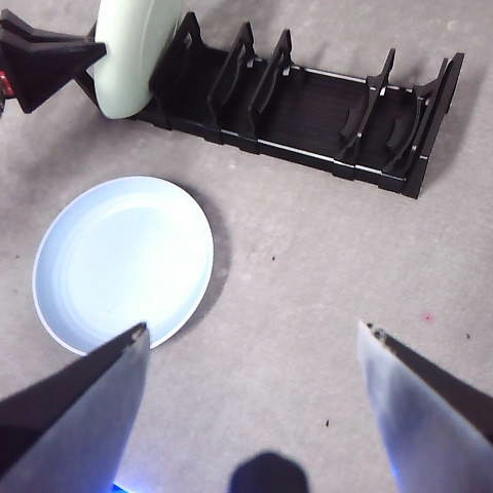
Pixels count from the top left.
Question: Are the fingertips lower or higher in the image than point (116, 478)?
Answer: In the image, the fingertips appear higher than point (116, 478).

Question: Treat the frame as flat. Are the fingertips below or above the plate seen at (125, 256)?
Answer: The fingertips appear below the plate seen at (125, 256) in the frame.

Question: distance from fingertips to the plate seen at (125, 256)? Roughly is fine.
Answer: The fingertips are 41 cm from the plate seen at (125, 256).

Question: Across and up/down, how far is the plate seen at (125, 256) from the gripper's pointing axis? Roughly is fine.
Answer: The in-plane displacement from the gripper axis to the plate seen at (125, 256) amounts to 15 cm left and 12 cm down.

